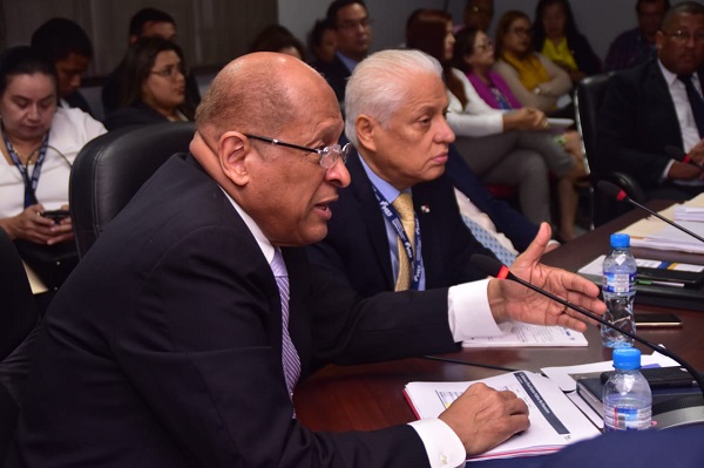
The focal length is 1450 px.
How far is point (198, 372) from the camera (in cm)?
186.5
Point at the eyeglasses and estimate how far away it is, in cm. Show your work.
Position in the image: (323, 153)
Edge pixels: (244, 135), (346, 157)
Size in pixels = √((346 − 244)² + (157 − 135)²) = 104 px
True size ≈ 15.0 cm
Distance = focal length × true size / size in pixels = 1450 × 15.0 / 104 = 209.1 cm
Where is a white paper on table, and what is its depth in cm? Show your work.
Position in the image: (598, 367)
Edge pixels: (548, 377), (675, 360)
Size in pixels = √((675 − 548)² + (377 − 360)²) = 128 px
True size ≈ 19.5 cm
Distance = focal length × true size / size in pixels = 1450 × 19.5 / 128 = 220.9 cm
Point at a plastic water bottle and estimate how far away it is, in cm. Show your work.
Position in the image: (618, 291)
Edge pixels: (617, 346), (621, 234)
Size in pixels = √((621 − 617)² + (346 − 234)²) = 112 px
True size ≈ 19.7 cm
Distance = focal length × true size / size in pixels = 1450 × 19.7 / 112 = 255.0 cm
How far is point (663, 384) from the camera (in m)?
2.138
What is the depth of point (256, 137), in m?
2.009
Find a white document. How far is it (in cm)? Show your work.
Position in the image: (540, 404)
Edge pixels: (406, 390), (598, 432)
Size in pixels = √((598 − 406)² + (432 − 390)²) = 197 px
True size ≈ 28.4 cm
Distance = focal length × true size / size in pixels = 1450 × 28.4 / 197 = 209.0 cm
